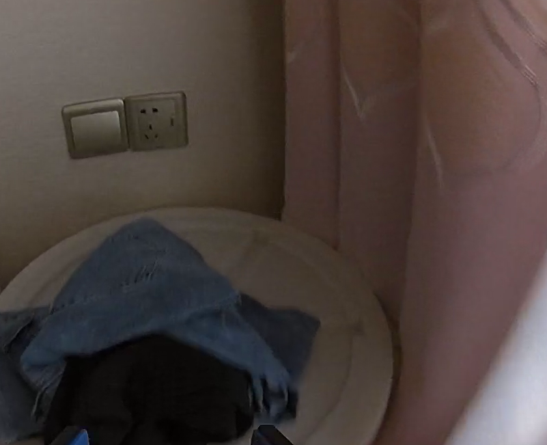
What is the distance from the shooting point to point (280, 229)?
0.70m

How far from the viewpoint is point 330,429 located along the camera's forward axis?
0.45 m

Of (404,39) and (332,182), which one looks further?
(332,182)

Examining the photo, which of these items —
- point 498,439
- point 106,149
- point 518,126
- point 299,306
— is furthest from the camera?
point 106,149

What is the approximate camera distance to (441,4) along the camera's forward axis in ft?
1.09

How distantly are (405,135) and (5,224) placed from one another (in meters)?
0.56

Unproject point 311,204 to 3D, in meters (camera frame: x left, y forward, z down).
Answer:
(-0.051, 0.682, -0.025)

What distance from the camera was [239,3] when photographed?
62.6 centimetres

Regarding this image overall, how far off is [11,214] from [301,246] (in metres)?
0.42

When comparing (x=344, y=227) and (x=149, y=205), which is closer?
(x=344, y=227)

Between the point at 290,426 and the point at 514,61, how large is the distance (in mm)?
361

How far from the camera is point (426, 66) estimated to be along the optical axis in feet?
1.23

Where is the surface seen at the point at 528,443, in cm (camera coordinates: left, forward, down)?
(-13.3, 21.6, 10.0)

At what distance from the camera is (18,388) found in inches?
16.75

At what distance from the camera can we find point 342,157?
0.58 meters

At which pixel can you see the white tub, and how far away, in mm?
(342,312), 581 mm

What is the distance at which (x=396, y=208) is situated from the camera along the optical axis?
519mm

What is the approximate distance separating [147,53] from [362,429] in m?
0.51
